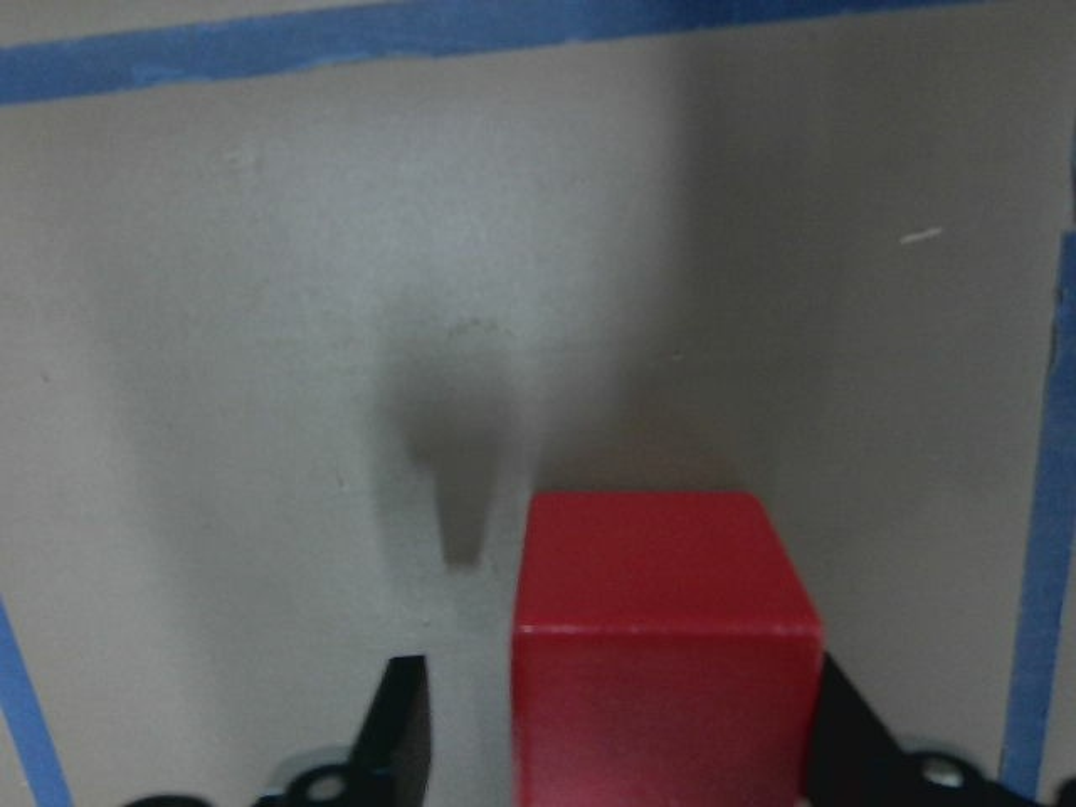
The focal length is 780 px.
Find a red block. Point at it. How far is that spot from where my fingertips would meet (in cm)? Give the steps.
Where the fingertips would meet: pixel (603, 686), depth: about 16.0 cm
Red block: pixel (666, 638), depth: about 11.9 cm
Forward = object depth - fingertip depth = 11.9 - 16.0 = -4.1 cm
Right of the fingertips: about 0.7 cm
Down from the fingertips: about -2.2 cm
Straight-line distance = sqrt(forward^2 + right^2 + down^2) = sqrt((-4.1)^2 + 0.7^2 + (-2.2)^2) = 4.7 cm
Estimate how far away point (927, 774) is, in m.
0.106
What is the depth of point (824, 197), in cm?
14.6
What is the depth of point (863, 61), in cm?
13.9
